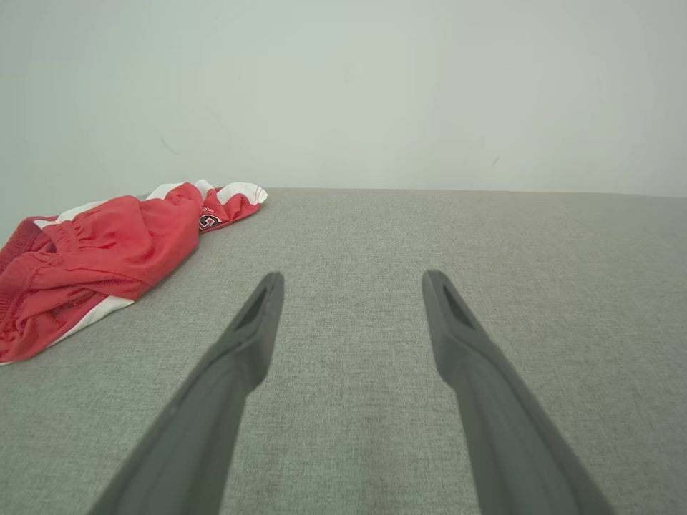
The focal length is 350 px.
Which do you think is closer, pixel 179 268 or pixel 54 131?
pixel 179 268

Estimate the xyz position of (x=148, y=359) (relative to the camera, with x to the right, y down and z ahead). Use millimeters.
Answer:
(-124, 65, 219)

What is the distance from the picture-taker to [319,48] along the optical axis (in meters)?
0.542

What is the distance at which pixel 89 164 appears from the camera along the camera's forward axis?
640mm

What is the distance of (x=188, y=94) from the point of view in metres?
0.579

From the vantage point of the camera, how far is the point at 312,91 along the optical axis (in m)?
0.569

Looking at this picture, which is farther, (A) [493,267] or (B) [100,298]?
(A) [493,267]

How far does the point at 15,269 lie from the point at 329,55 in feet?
1.618

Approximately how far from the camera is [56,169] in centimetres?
64.7

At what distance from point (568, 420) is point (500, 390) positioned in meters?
0.153

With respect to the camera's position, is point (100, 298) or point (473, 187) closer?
point (100, 298)

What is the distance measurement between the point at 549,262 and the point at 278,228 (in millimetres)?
254

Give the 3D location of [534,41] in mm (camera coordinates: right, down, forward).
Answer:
(293, -330, 523)

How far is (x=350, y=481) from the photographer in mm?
161

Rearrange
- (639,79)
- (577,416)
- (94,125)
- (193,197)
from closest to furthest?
(577,416), (193,197), (639,79), (94,125)

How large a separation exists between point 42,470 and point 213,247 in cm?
20.0

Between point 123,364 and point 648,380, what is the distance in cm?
32.5

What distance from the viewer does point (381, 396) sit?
0.193 m

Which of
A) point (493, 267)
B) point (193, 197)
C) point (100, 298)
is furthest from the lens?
point (193, 197)

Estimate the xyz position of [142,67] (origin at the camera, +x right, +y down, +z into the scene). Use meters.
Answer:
(-0.321, -0.305, 0.561)

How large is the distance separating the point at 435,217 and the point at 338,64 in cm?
33.4

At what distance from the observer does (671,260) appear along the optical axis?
296 millimetres

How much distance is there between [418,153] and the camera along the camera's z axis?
610 mm
